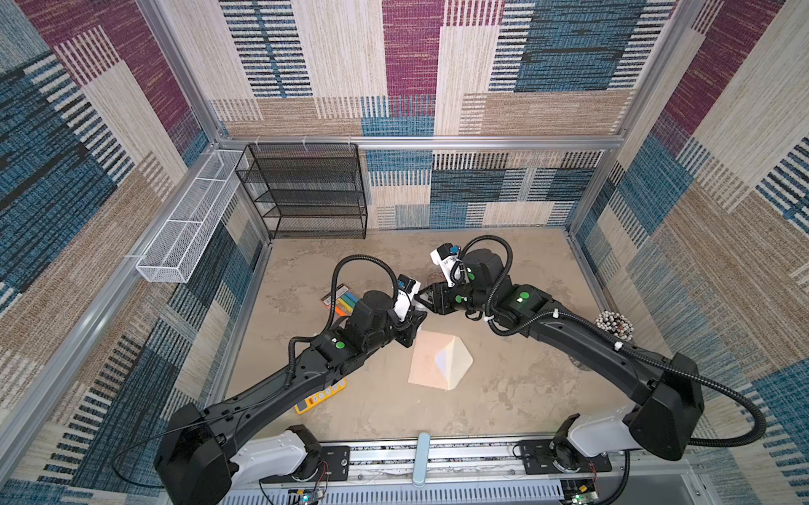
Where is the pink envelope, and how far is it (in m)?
(440, 361), 0.910 m
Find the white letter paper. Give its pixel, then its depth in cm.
(443, 358), 91.5 cm
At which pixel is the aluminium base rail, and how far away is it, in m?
(495, 469), 0.744 m
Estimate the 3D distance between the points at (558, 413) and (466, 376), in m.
0.245
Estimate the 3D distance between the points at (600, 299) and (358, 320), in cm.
89.8
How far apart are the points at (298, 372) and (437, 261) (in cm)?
34.8
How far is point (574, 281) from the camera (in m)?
1.076
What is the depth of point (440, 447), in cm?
78.3
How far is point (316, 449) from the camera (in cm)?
65.9
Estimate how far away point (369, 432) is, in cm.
79.4
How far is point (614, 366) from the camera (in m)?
0.458
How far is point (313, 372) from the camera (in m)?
0.510
